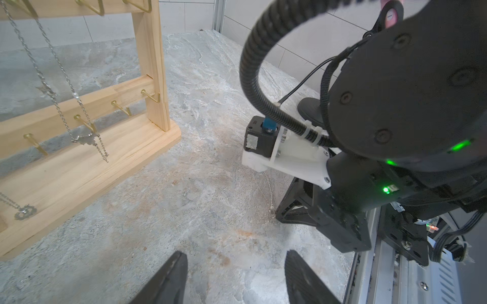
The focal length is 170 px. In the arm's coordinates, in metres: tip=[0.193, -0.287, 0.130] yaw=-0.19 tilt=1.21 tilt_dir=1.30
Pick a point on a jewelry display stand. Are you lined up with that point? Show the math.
Jewelry display stand: at (59, 184)
Spot straight below the gripper: (213, 287)
Offset right in the image ≈ -0.190 m
Offset up in the image ≈ 0.088 m
Image right, in the arm's axes = (cos(yaw), sin(yaw)) = (cos(-0.19), sin(-0.19)) = (0.982, -0.189)
Image up, in the arm's axes = (-sin(yaw), cos(yaw)) = (0.189, 0.982)
Move = offset right * image right + offset up * image up = -0.190 * (0.982, -0.189) + 0.088 * (0.189, 0.982) = (-0.170, 0.122) m
Target = tip + move = (0.193, -0.287) + (-0.170, 0.122) = (0.023, -0.165) m
Distance to move = sqrt((-0.170)^2 + 0.122^2) = 0.209 m
Lined up (within 0.02 m)? 0.209 >= 0.02, so no
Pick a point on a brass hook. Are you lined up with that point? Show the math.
Brass hook: at (102, 13)
Spot straight below the gripper: (213, 287)
Offset right in the image ≈ -0.125 m
Offset up in the image ≈ 0.154 m
Image right, in the arm's axes = (cos(yaw), sin(yaw)) = (cos(-0.19), sin(-0.19)) = (0.982, -0.189)
Image up, in the arm's axes = (-sin(yaw), cos(yaw)) = (0.189, 0.982)
Move = offset right * image right + offset up * image up = -0.125 * (0.982, -0.189) + 0.154 * (0.189, 0.982) = (-0.094, 0.175) m
Target = tip + move = (0.193, -0.287) + (-0.094, 0.175) = (0.099, -0.112) m
Distance to move = sqrt((-0.094)^2 + 0.175^2) = 0.199 m
Lined up (within 0.02 m)? 0.199 >= 0.02, so no
